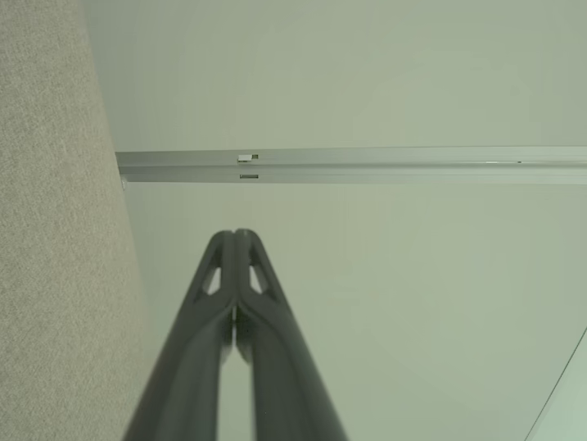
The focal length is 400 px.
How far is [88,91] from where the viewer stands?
306 millimetres

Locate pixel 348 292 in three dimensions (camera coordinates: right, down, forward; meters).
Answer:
(0.102, 0.138, 0.795)

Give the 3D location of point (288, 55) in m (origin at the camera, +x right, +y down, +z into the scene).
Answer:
(-0.007, -0.231, 0.570)

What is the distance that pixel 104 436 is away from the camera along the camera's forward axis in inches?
12.85

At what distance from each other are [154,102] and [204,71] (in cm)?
9.9

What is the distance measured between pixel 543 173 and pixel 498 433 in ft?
2.113

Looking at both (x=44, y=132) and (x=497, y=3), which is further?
(x=497, y=3)

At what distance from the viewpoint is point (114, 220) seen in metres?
0.356

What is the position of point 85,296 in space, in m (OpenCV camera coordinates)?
(-0.164, 0.061, 0.296)

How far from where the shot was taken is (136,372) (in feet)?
1.350

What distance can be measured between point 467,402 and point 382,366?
21.3 centimetres

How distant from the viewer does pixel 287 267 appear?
770mm

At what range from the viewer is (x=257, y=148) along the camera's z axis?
2.144 feet

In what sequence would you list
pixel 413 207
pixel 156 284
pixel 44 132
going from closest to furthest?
pixel 44 132
pixel 413 207
pixel 156 284

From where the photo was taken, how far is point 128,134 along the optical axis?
650mm

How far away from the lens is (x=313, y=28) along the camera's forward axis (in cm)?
55.0

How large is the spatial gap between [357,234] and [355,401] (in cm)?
43.7

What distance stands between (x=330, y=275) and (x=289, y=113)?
318 mm

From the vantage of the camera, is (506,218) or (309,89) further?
(506,218)

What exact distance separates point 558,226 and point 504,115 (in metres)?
0.227

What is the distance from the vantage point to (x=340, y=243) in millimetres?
743

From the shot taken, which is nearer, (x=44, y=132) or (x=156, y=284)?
(x=44, y=132)

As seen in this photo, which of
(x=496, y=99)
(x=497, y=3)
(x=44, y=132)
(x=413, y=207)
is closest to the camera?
(x=44, y=132)
